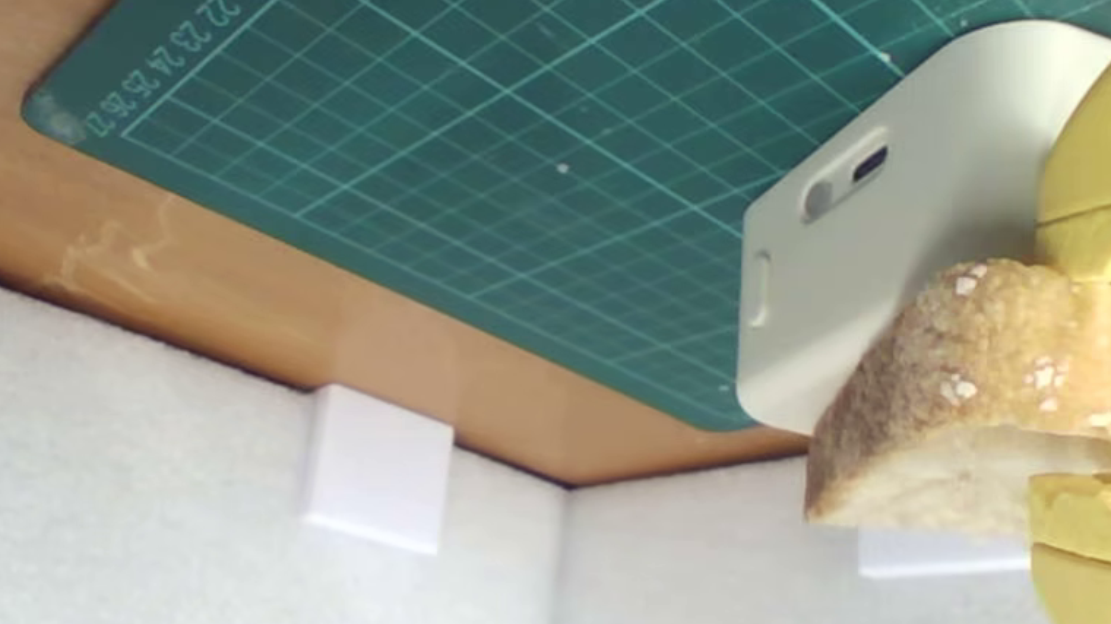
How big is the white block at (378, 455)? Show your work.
Real size ≈ 6.7 cm
Edge pixels: (367, 537), (386, 403)
Apparent size = sqrt((386 - 367)^2 + (537 - 403)^2) = 135 px
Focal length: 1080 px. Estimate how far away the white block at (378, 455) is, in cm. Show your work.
Depth = focal length * real size / apparent size = 1080 * 6.7 / 135 = 53.6 cm
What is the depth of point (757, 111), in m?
0.28
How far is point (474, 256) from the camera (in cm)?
37.4
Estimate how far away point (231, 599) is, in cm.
48.3
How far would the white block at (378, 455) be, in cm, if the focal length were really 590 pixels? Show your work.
Depth = focal length * real size / apparent size = 590 * 6.7 / 135 = 29.3 cm
